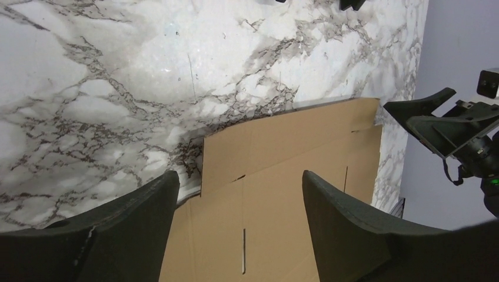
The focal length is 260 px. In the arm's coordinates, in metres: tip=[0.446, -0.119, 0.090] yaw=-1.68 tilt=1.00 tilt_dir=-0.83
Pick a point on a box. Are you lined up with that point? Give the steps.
Box: pixel (239, 240)
Spot straight below the gripper: (175, 156)
Offset right in the image ≈ 0.073 m
Offset up in the image ≈ -0.107 m
Image right, in the arm's axes = (cos(yaw), sin(yaw)) = (cos(-1.68), sin(-1.68)) = (-0.109, -0.994)
Image up, in the arm's axes = (-sin(yaw), cos(yaw)) = (0.994, -0.109)
Move = offset right × image right + offset up × image up = 0.073 × (-0.109, -0.994) + (-0.107) × (0.994, -0.109) = (-0.114, -0.061) m
Target = tip + move = (0.446, -0.119) + (-0.114, -0.061) = (0.332, -0.180) m
Distance to move = √((-0.114)² + (-0.061)²) = 0.129 m
Lined up (within 0.02 m)? 0.129 ≥ 0.02, so no
